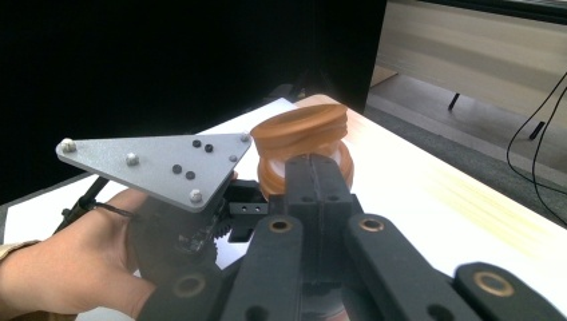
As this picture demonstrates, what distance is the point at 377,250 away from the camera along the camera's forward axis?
0.062 m

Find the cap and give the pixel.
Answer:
(304, 130)

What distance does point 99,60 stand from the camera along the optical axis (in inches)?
36.60

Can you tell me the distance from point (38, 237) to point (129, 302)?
1.105ft

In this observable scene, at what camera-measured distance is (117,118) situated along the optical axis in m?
1.064

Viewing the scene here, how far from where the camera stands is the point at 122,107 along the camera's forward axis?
3.458 ft

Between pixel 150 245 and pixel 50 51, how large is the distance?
0.982 m

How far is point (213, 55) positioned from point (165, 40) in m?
0.194

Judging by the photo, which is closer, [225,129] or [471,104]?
[225,129]

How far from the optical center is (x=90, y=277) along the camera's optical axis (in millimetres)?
160

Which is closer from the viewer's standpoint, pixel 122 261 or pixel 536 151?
pixel 122 261

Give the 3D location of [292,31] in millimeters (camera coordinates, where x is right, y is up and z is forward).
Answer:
(42, 587, 1322)

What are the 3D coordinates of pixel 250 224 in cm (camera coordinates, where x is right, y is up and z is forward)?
(-2.3, -4.5, 20.7)

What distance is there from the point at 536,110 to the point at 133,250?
1516 millimetres

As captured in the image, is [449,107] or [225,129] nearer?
[225,129]

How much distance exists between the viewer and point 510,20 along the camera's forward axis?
1.107 meters

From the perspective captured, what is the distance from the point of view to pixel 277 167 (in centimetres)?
12.3

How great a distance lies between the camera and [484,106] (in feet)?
5.721
